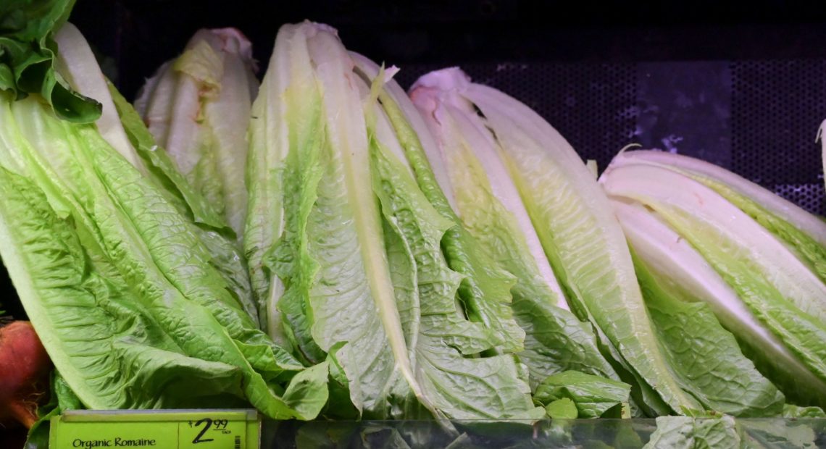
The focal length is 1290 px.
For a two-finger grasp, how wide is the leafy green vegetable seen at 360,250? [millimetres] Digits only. 127
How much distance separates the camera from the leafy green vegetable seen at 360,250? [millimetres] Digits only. 833
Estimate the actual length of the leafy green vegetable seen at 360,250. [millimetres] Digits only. 270
